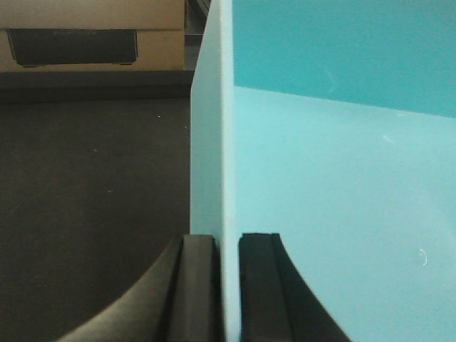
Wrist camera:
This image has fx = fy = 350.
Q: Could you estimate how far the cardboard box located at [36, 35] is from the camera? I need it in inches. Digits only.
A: 28.0
